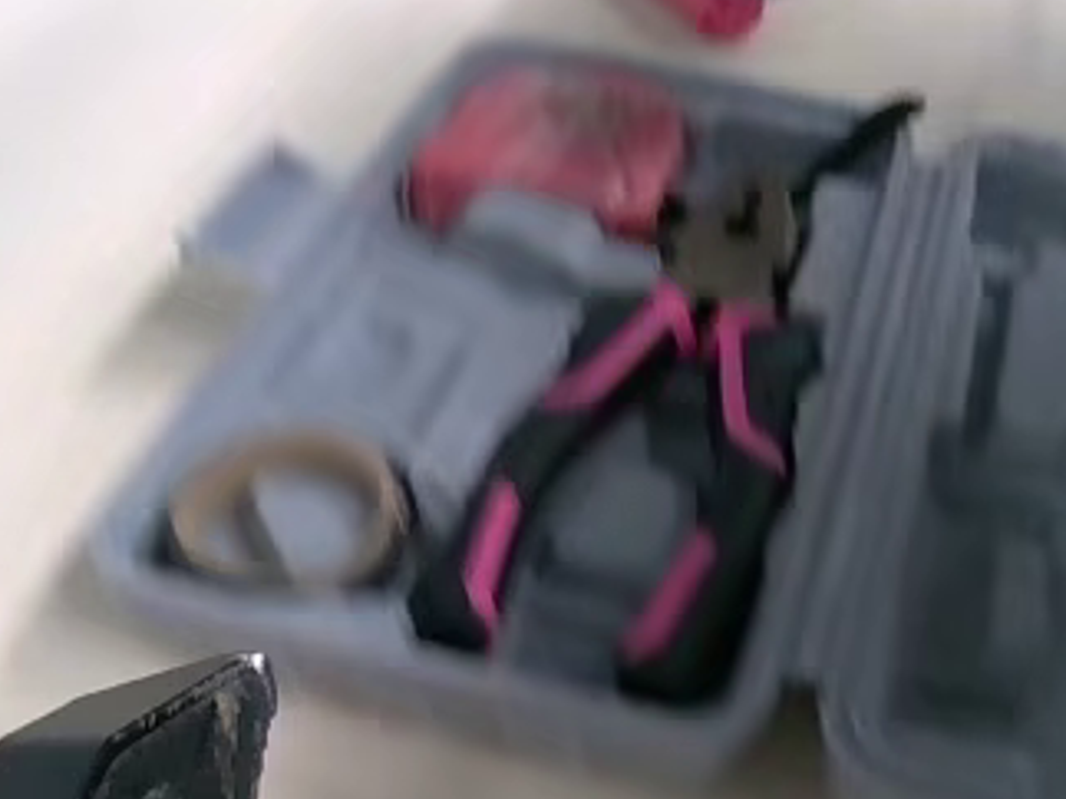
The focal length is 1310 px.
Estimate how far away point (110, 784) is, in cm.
7.2
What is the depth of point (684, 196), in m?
0.301
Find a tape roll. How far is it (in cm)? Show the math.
Pixel: (212, 510)
Endpoints: (169, 511), (414, 511)
Span in pixels = 414 - 169 = 245 px
True span: about 4.2 cm
Depth = focal length * true span / span in pixels = 1310 * 4.2 / 245 = 22.5 cm
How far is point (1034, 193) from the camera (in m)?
0.310
